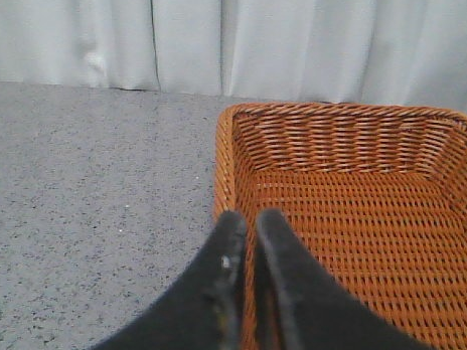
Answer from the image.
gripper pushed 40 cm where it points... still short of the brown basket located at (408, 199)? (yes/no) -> No
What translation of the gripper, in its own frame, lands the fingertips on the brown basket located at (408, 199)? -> 0.143 m right, 0.139 m down and 0.287 m forward.
